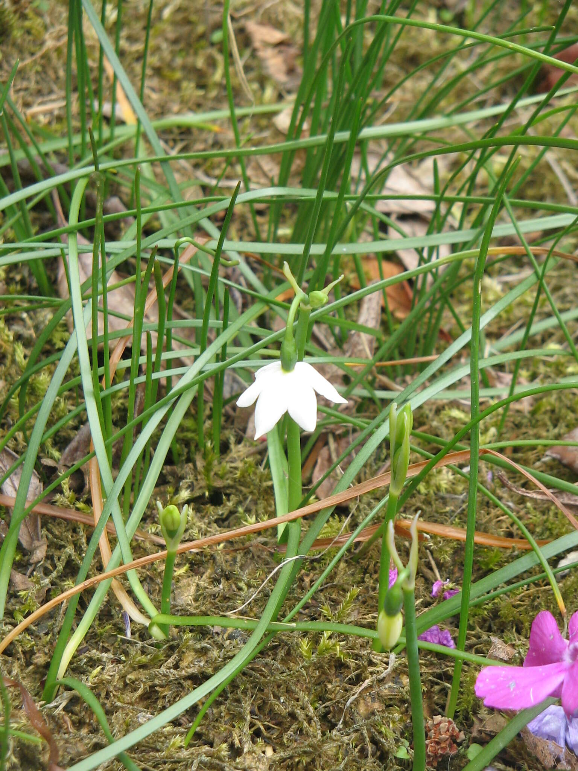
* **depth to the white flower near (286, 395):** 14 centimetres
